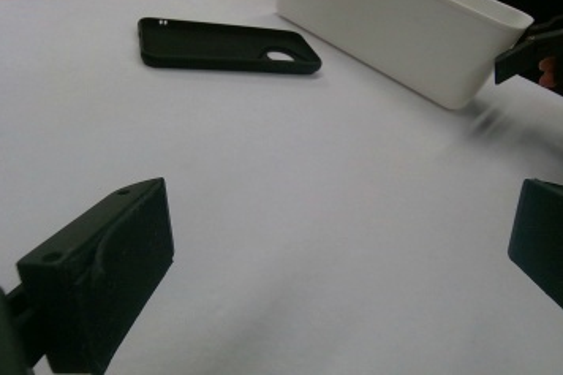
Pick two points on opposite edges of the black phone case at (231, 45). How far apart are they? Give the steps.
Real span ≈ 16.9 cm
Edge pixels: (140, 41), (312, 50)
Span in pixels = √((312 − 140)² + (50 − 41)²) = 172 px
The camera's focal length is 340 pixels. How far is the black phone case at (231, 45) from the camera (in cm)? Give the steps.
Distance = focal length × real span / span in pixels = 340 × 16.9 / 172 = 33.4 cm
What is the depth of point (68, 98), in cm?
23.0
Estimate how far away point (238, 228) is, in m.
0.19
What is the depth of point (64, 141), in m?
0.20
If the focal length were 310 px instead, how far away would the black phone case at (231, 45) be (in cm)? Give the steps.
Distance = focal length × real span / span in pixels = 310 × 16.9 / 172 = 30.5 cm
